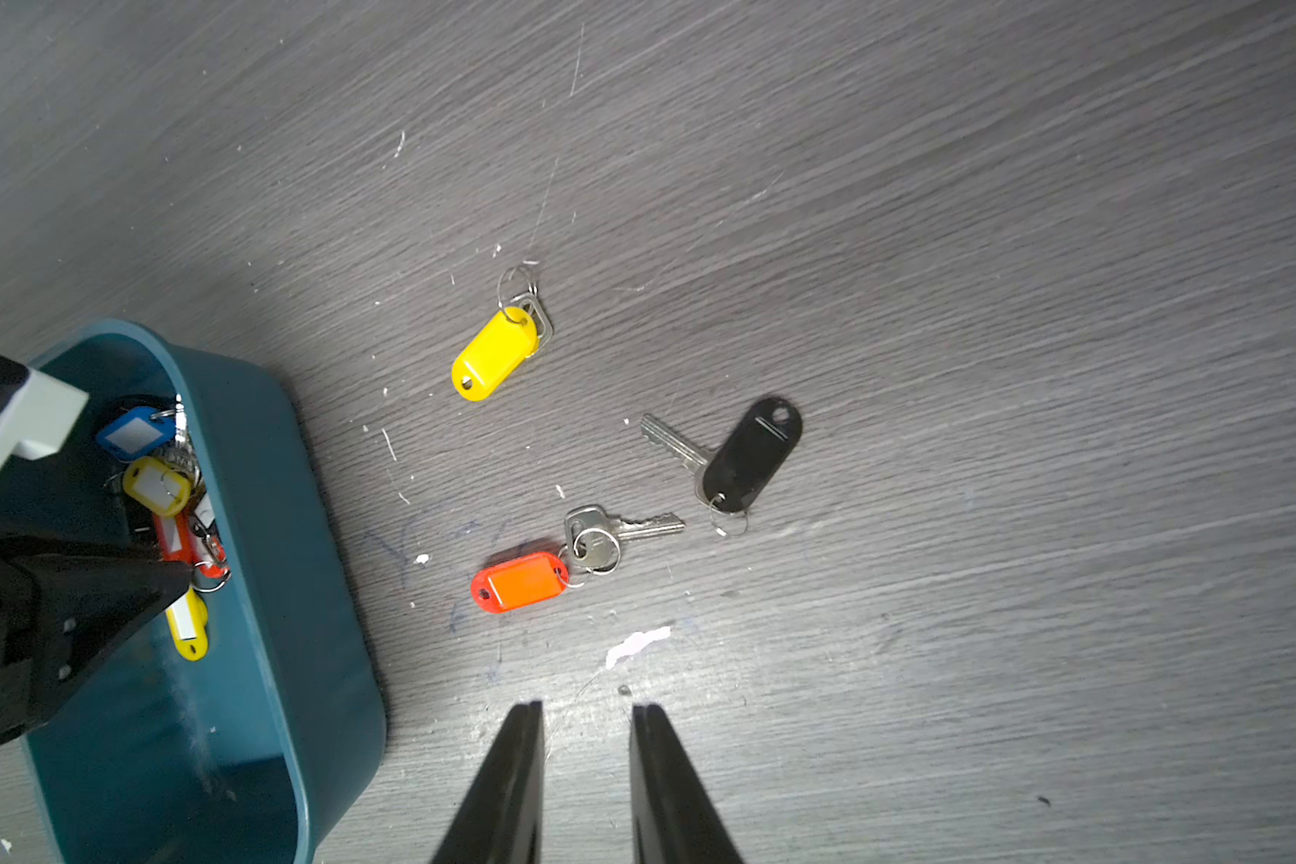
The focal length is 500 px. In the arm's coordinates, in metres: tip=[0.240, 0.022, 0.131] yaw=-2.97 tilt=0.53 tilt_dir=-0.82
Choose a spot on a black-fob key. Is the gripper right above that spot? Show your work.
Black-fob key: at (751, 455)
Spot straight below the gripper: (694, 562)
Offset right in the image ≈ 0.023 m
Offset up in the image ≈ 0.045 m
Image right, in the arm's axes = (cos(yaw), sin(yaw)) = (cos(-2.97), sin(-2.97)) = (-0.985, -0.171)
Image up, in the arm's axes = (-sin(yaw), cos(yaw)) = (0.171, -0.985)
Move = offset right × image right + offset up × image up = 0.023 × (-0.985, -0.171) + 0.045 × (0.171, -0.985) = (-0.015, -0.048) m
Target = tip + move = (0.240, 0.022) + (-0.015, -0.048) = (0.225, -0.026) m
Length of the move = √((-0.015)² + (-0.048)²) = 0.050 m
Lined up (within 0.02 m)? 0.050 ≥ 0.02, so no
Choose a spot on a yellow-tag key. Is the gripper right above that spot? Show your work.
Yellow-tag key: at (515, 333)
Spot straight below the gripper: (694, 562)
Offset right in the image ≈ -0.079 m
Offset up in the image ≈ 0.094 m
Image right, in the arm's axes = (cos(yaw), sin(yaw)) = (cos(-2.97), sin(-2.97)) = (-0.985, -0.171)
Image up, in the arm's axes = (-sin(yaw), cos(yaw)) = (0.171, -0.985)
Move = offset right × image right + offset up × image up = -0.079 × (-0.985, -0.171) + 0.094 × (0.171, -0.985) = (0.094, -0.079) m
Target = tip + move = (0.240, 0.022) + (0.094, -0.079) = (0.334, -0.057) m
Length of the move = √(0.094² + (-0.079)²) = 0.123 m
Lined up (within 0.02 m)? 0.123 ≥ 0.02, so no
